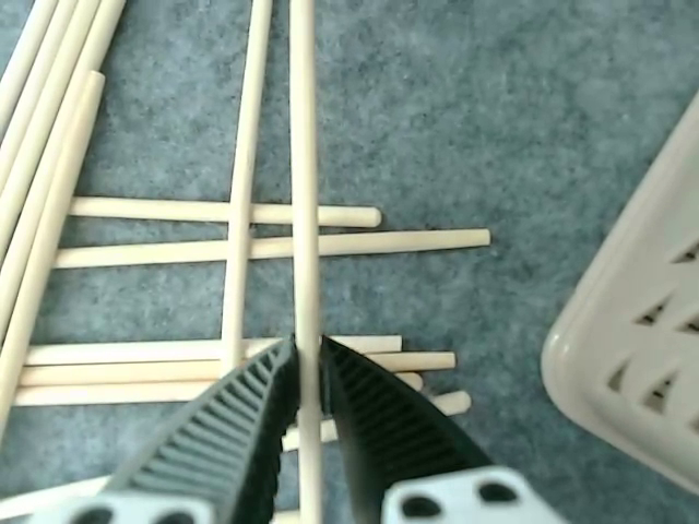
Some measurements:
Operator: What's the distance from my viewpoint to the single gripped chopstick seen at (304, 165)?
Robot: 12.3 cm.
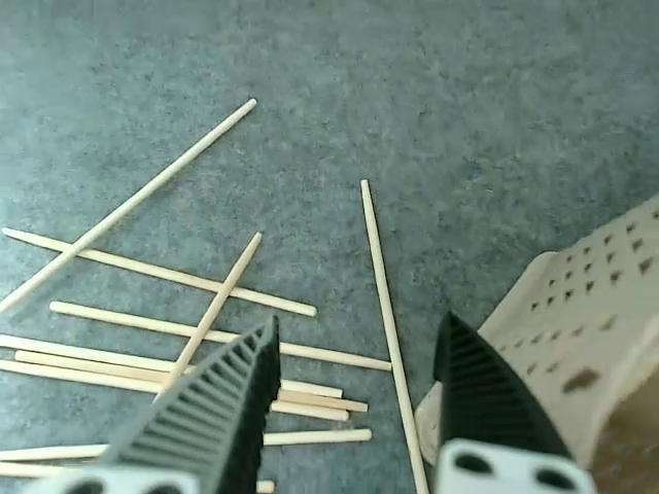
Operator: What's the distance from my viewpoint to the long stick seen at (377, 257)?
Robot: 27.4 cm.
